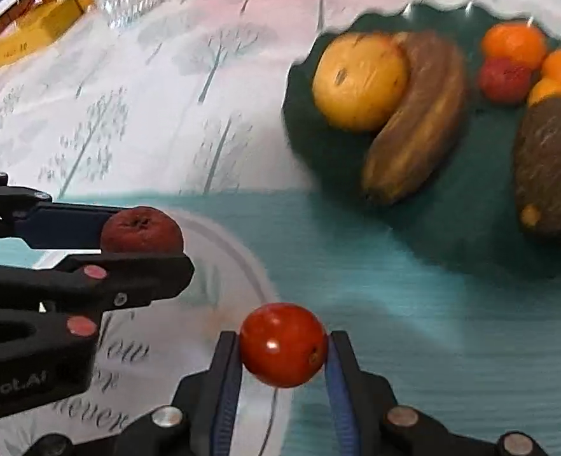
What is the true 3D distance from the surface at (x=310, y=449) to the surface at (x=50, y=366)? Roughly is fine. Reply in plain English.
About 11 cm.

Which is nearer in depth, the surface at (x=310, y=449) or the surface at (x=50, y=366)? Reply in plain English.
Looks like the surface at (x=50, y=366).

Give me the range from the camera to the surface at (x=346, y=78). Roughly is fine. Reply in plain English.
Depth: 19 cm.

